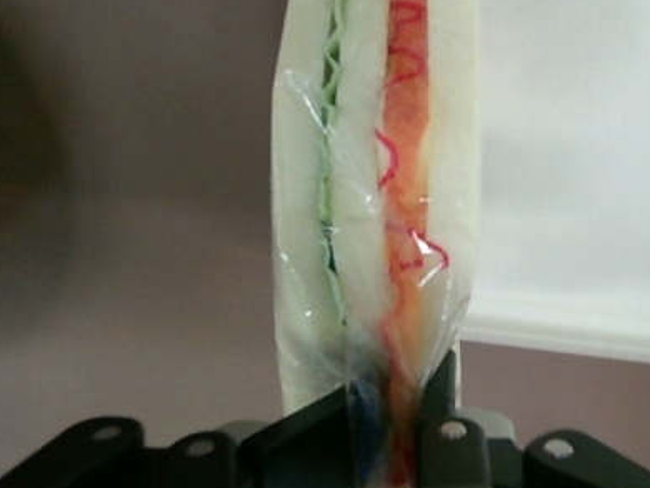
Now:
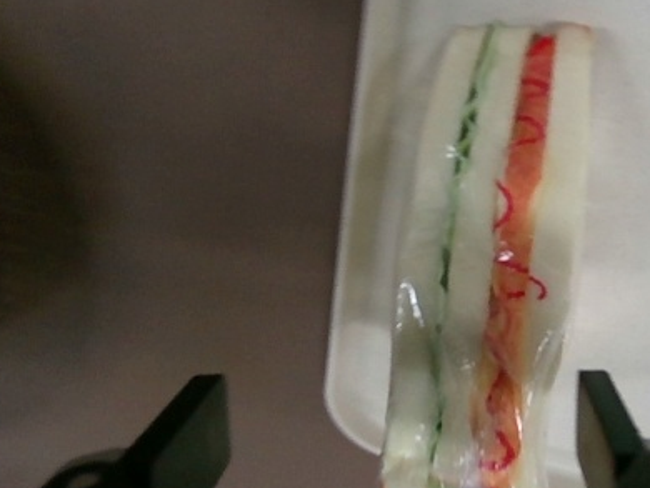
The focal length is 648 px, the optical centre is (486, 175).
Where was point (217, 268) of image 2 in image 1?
[202, 160]
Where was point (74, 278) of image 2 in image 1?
[58, 187]
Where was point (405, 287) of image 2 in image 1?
moved
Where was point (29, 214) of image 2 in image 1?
[3, 123]
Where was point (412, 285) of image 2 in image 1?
moved
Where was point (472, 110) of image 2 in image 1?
moved
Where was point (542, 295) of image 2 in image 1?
moved
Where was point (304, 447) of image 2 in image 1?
hidden
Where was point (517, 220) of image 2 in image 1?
moved
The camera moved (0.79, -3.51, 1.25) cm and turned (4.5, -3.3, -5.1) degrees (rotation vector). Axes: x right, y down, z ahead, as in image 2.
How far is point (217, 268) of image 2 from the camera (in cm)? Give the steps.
Same point in image 1: (202, 160)
Lens distortion: small
Without the rotation = (202, 160) rotated by (-4.5, 3.3, 5.1) degrees = (246, 188)
Parallax in y = 188 − 268 = -80 px
Pixels from centre = 188 − 175 = 13 px
Depth = (focal length × move down − pixels from centre × move ahead) / parallax = (648 × (-3.51) − 13 × 1.25) / (-80) = (-2274.48 − 16.25) / (-80) = -2290.73 / (-80) = 28.6 cm
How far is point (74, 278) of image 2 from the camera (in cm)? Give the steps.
Same point in image 1: (58, 187)
Lens distortion: small
Without the rotation = (58, 187) rotated by (-4.5, 3.3, 5.1) degrees = (107, 201)
Parallax in y = 201 − 278 = -77 px
Pixels from centre = 201 − 175 = 26 px
Depth = (focal length × move down − pixels from centre × move ahead) / parallax = (648 × (-3.51) − 26 × 1.25) / (-77) = (-2274.48 − 32.5) / (-77) = -2306.98 / (-77) = 30.0 cm
